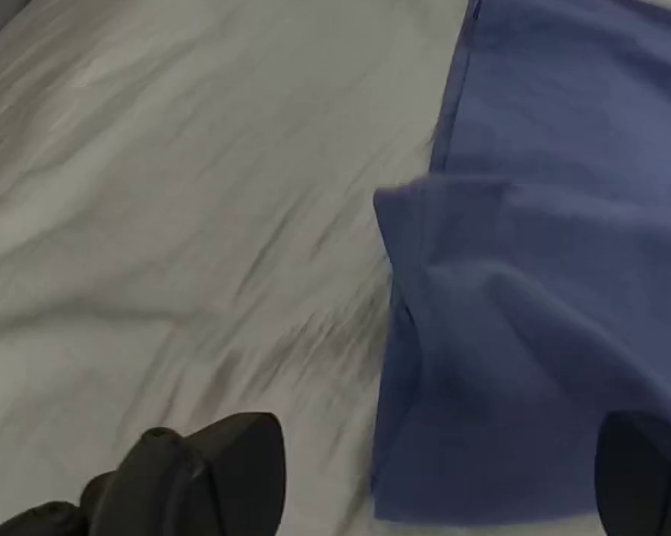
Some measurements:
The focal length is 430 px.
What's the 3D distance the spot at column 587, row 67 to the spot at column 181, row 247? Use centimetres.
24.1cm.

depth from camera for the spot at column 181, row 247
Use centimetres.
18.2cm.

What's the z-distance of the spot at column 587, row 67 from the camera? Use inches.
8.1in.

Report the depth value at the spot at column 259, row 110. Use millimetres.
217mm.

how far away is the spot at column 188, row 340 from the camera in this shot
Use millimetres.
162mm.

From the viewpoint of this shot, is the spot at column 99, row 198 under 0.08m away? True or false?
False.

